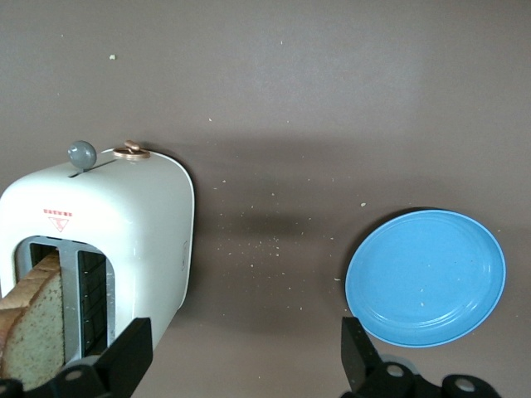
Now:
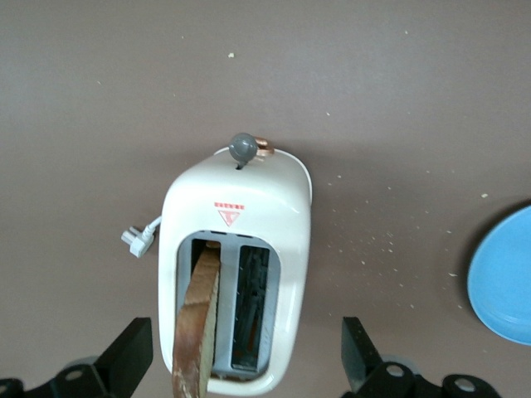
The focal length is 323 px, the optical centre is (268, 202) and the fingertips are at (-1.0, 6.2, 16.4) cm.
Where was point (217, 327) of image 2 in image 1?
[65, 328]
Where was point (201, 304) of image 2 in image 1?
[15, 310]
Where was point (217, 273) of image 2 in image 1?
[56, 277]
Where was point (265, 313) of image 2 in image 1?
[108, 316]
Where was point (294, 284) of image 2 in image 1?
[132, 290]
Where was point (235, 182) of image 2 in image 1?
[64, 190]
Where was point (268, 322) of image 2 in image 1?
[111, 324]
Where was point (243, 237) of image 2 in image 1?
[78, 243]
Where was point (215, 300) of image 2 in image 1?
[54, 303]
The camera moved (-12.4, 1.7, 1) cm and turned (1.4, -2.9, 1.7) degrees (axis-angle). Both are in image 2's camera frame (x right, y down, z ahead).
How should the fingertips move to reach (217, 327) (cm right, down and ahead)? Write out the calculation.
Same point in image 1: (65, 328)
Lens distortion: small
Without the rotation = (65, 328) rotated by (-1.4, 2.9, -1.7) degrees = (89, 339)
Disparity in x = 89 - 217 = -128 px
Pixels from centre = 89 - 268 = -179 px
Depth = (focal length * move right - pixels from centre * move ahead) / disparity = (323 * (-12.4) - (-179) * 1) / (-128) = (-4005.2 - (-179)) / (-128) = -3826.2 / (-128) = 29.9 cm
Right of the camera = (x - centre x) * depth / focal length = (217 - 268) * 29.9 / 323 = -4.7 cm
Down from the camera = (y - centre y) * depth / focal length = (327 - 202) * 29.9 / 323 = 11.6 cm
From the fingertips = (right, down, depth) - fingertips = (-4.7, 11.6, 29.9) - (-1.0, 6.2, 16.4) = (-3.7, 5.4, 13.5) cm
Would closing now pinch that exact spot? no
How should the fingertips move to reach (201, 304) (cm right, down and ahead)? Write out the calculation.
Same point in image 1: (15, 310)
Lens distortion: small
Without the rotation = (15, 310) rotated by (-1.4, 2.9, -1.7) degrees = (42, 322)
Disparity in x = 42 - 201 = -159 px
Pixels from centre = 42 - 268 = -226 px
Depth = (focal length * move right - pixels from centre * move ahead) / disparity = (323 * (-12.4) - (-226) * 1) / (-159) = (-4005.2 - (-226)) / (-159) = -3779.2 / (-159) = 23.8 cm
Right of the camera = (x - centre x) * depth / focal length = (201 - 268) * 23.8 / 323 = -4.9 cm
Down from the camera = (y - centre y) * depth / focal length = (304 - 202) * 23.8 / 323 = 7.5 cm
From the fingertips = (right, down, depth) - fingertips = (-4.9, 7.5, 23.8) - (-1.0, 6.2, 16.4) = (-3.9, 1.3, 7.4) cm
Would closing now pinch that exact spot? no
